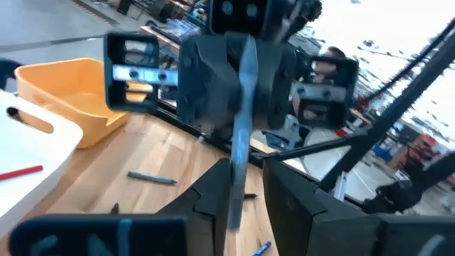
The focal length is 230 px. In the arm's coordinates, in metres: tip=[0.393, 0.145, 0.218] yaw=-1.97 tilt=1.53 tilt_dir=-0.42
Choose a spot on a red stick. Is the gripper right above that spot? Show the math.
Red stick: at (20, 171)
Going straight down, the gripper lands: below the picture
Error right in the picture: about -0.193 m
Error up in the picture: about 0.151 m
Picture right, in the arm's axes = (cos(yaw), sin(yaw)) = (cos(-1.97), sin(-1.97)) = (-0.389, -0.921)
Picture up, in the arm's axes = (-sin(yaw), cos(yaw)) = (0.921, -0.389)
Move = error right * picture right + error up * picture up = -0.193 * (-0.389, -0.921) + 0.151 * (0.921, -0.389) = (0.214, 0.119) m
Goal = tip + move = (0.393, 0.145) + (0.214, 0.119) = (0.607, 0.264) m
Length of the move = sqrt(0.214^2 + 0.119^2) = 0.245 m
Lined up (within 0.02 m)? 0.245 >= 0.02, so no
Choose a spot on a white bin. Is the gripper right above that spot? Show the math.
White bin: at (43, 142)
Going straight down, the gripper lands: below the picture
Error right in the picture: about -0.192 m
Error up in the picture: about 0.176 m
Picture right, in the arm's axes = (cos(yaw), sin(yaw)) = (cos(-1.97), sin(-1.97)) = (-0.389, -0.921)
Picture up, in the arm's axes = (-sin(yaw), cos(yaw)) = (0.921, -0.389)
Move = error right * picture right + error up * picture up = -0.192 * (-0.389, -0.921) + 0.176 * (0.921, -0.389) = (0.237, 0.108) m
Goal = tip + move = (0.393, 0.145) + (0.237, 0.108) = (0.630, 0.253) m
Length of the move = sqrt(0.237^2 + 0.108^2) = 0.260 m
Lined up (within 0.02 m)? 0.260 >= 0.02, so no
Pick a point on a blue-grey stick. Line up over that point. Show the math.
Blue-grey stick: at (151, 177)
Going straight down, the gripper lands: below the picture
Error right in the picture: about -0.048 m
Error up in the picture: about 0.249 m
Picture right, in the arm's axes = (cos(yaw), sin(yaw)) = (cos(-1.97), sin(-1.97)) = (-0.389, -0.921)
Picture up, in the arm's axes = (-sin(yaw), cos(yaw)) = (0.921, -0.389)
Move = error right * picture right + error up * picture up = -0.048 * (-0.389, -0.921) + 0.249 * (0.921, -0.389) = (0.248, -0.053) m
Goal = tip + move = (0.393, 0.145) + (0.248, -0.053) = (0.641, 0.092) m
Length of the move = sqrt(0.248^2 + (-0.053)^2) = 0.254 m
Lined up before moving (within 0.02 m)? 0.254 >= 0.02, so no
